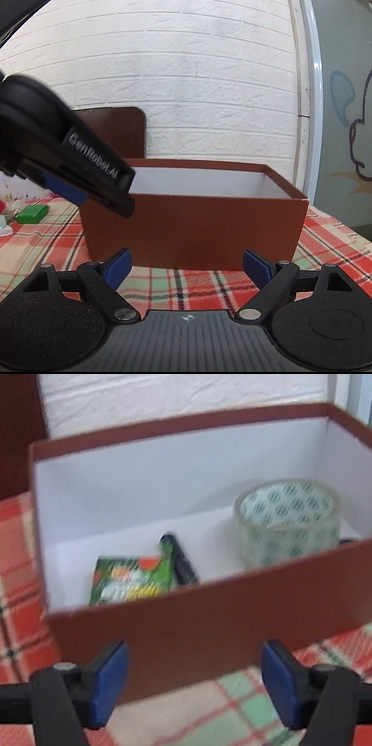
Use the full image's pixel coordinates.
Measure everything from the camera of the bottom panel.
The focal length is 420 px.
Which is nearer in depth, the surface at (231, 538) or the surface at (259, 732)? Answer in a sentence.
The surface at (259, 732) is closer.
In this image, is the surface at (29, 643) over 70 cm away from the camera? Answer yes or no.
no
am i right that the surface at (148, 691) is further from camera than the surface at (65, 627)
Answer yes or no.
yes
Please estimate how far the brown box at (260, 621) lies from the surface at (148, 691). Tell me briefly.
8.4 cm or so.
What's the z-distance of the brown box at (260, 621) from the camera? Tell me briefly.
Maybe 23.5 cm.
Which one's further back, the surface at (49, 680) or the surface at (245, 735)? Answer in a sentence.
That would be the surface at (245, 735).
